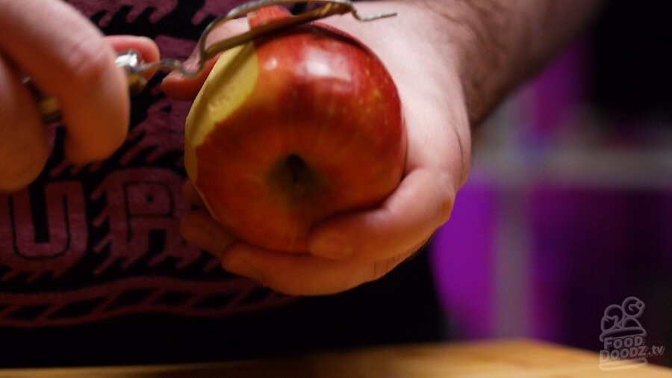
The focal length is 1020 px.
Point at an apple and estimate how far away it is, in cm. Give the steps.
Position in the image: (294, 134)
Edges: (216, 220), (370, 51)
Size in pixels = √((370 - 216)² + (220 - 51)²) = 229 px
Physical size ≈ 7.8 cm
Depth = focal length × physical size / size in pixels = 1020 × 7.8 / 229 = 34.7 cm
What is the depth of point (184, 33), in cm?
45.1
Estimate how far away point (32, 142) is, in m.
0.320
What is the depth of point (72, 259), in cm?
45.1
